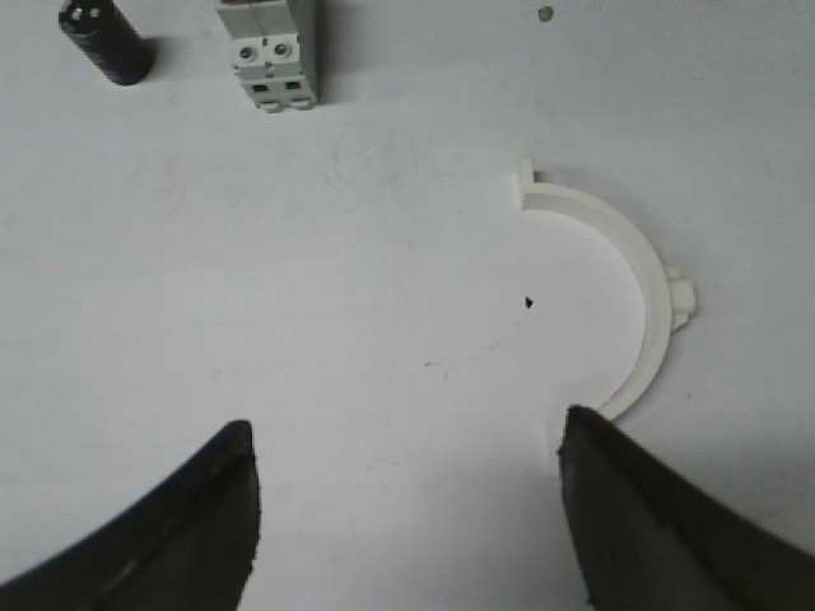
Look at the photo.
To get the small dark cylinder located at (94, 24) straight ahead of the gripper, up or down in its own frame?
up
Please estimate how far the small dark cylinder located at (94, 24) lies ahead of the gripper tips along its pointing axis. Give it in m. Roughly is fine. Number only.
0.25
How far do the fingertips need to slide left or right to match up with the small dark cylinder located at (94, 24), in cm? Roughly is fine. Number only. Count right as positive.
-16
